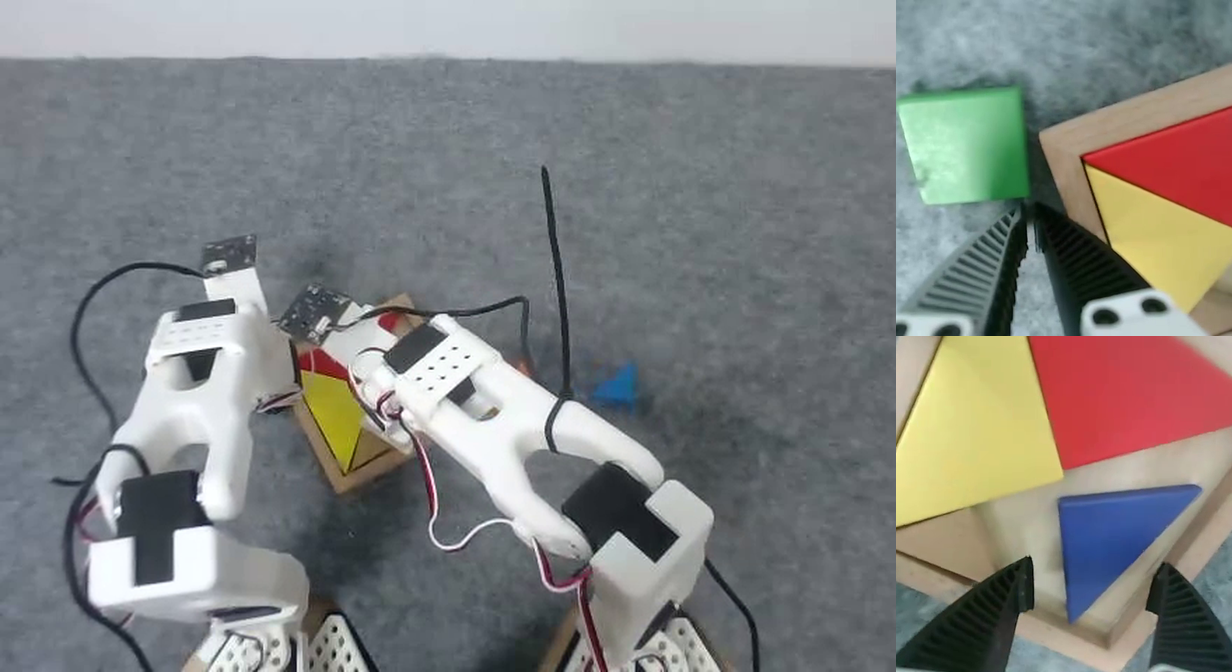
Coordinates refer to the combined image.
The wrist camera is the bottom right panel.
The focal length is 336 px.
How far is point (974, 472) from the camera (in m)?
0.105
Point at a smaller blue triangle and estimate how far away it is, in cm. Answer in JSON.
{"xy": [1111, 534], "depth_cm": 11.9}
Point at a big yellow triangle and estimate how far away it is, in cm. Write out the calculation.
Location: (971, 433)
Endpoints: (927, 372), (964, 507)
Apparent size = √((964 - 927)² + (507 - 372)²) = 140 px
True size ≈ 4.1 cm
Depth = focal length · true size / apparent size = 336 · 4.1 / 140 = 9.8 cm
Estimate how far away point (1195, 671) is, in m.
0.077
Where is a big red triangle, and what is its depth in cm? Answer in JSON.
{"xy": [1138, 387], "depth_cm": 10.0}
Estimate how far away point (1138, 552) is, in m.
0.123
